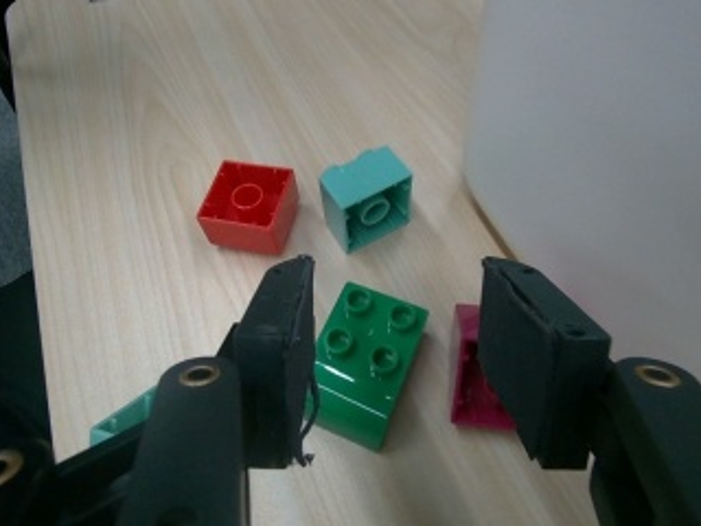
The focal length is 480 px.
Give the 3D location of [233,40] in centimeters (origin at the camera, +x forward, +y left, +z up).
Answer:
(28.4, 7.0, 13.3)

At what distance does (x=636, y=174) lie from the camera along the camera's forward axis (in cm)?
10.8

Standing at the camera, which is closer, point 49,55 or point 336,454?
point 336,454

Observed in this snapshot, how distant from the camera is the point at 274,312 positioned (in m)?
0.078

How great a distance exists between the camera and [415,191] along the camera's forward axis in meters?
0.216

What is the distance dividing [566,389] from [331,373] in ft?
0.311

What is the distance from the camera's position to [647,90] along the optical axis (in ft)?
0.315

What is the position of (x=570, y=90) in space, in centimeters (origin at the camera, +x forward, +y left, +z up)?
(11.7, -5.5, 4.3)

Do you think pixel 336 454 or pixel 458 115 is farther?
pixel 458 115

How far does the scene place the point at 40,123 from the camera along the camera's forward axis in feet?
0.834

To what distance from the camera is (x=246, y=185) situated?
0.195 metres

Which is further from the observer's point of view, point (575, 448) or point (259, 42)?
point (259, 42)

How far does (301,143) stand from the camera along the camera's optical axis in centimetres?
23.6

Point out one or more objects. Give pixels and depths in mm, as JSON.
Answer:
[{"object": "table", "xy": [132, 132], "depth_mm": 247}, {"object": "green brick", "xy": [369, 362], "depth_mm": 155}]

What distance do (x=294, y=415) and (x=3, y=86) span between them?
1.026ft

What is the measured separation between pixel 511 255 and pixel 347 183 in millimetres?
75

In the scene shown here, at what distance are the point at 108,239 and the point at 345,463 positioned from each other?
0.141m

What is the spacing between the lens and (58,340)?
7.38 inches
